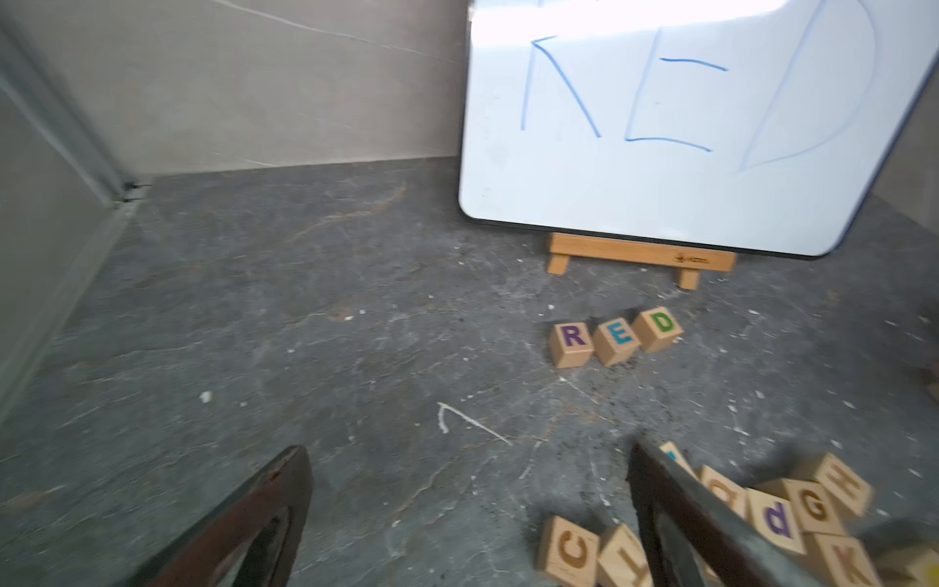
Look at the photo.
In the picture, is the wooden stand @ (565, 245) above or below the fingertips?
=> above
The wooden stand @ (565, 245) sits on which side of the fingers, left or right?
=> right
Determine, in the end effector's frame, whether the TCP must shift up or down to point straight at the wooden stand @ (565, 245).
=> down
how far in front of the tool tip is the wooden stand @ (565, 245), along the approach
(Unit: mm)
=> 266 mm
